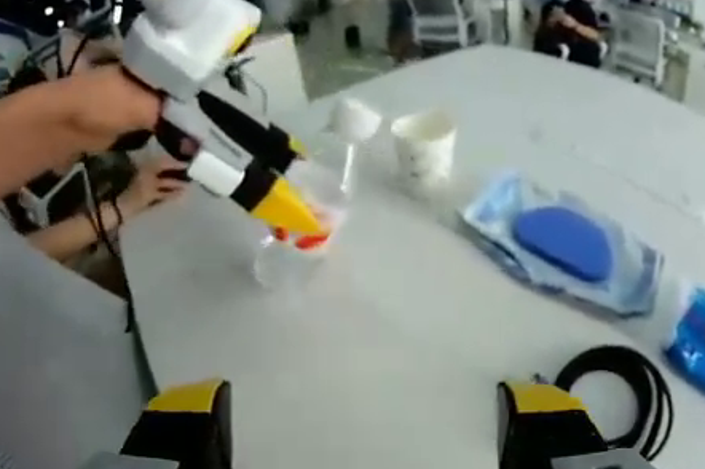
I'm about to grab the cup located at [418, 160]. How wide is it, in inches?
2.4
